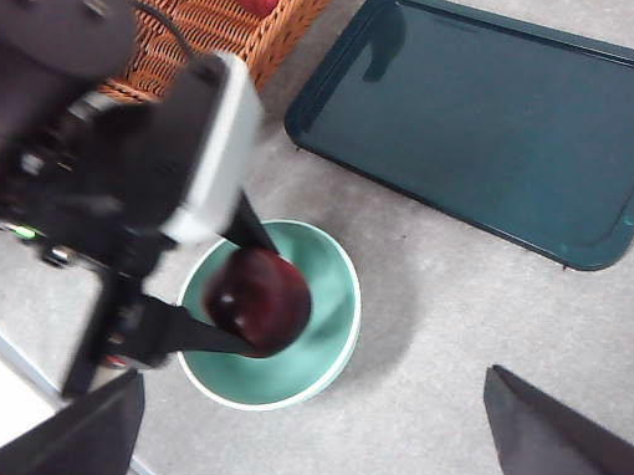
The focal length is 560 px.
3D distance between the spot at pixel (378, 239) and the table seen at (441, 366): 0.099 m.
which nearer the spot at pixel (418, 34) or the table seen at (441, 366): The table seen at (441, 366).
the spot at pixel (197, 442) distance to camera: 0.371 m.
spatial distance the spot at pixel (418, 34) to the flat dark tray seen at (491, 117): 0.103 m.
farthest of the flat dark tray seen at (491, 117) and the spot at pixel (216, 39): The spot at pixel (216, 39).
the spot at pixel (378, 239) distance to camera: 0.396 m.
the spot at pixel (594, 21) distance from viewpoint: 0.419 m.
